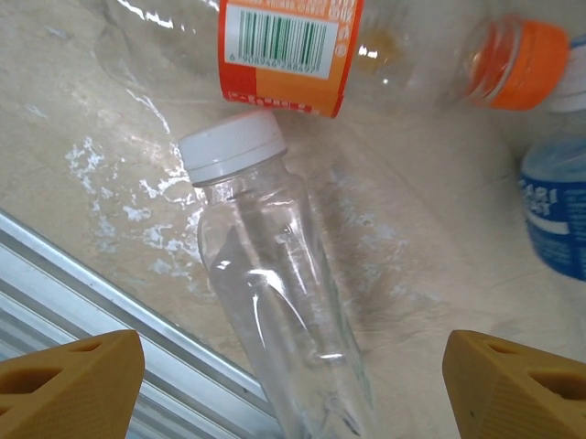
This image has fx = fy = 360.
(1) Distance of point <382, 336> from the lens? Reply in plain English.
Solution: The depth is 21.2 centimetres.
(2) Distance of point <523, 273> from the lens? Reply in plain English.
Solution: The depth is 19.4 centimetres.
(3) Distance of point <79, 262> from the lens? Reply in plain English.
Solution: The depth is 20.3 centimetres.
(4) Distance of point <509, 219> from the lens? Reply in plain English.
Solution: The depth is 18.4 centimetres.
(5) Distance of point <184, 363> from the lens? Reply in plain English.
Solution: The depth is 22.2 centimetres.
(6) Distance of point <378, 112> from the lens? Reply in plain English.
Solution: The depth is 16.9 centimetres.
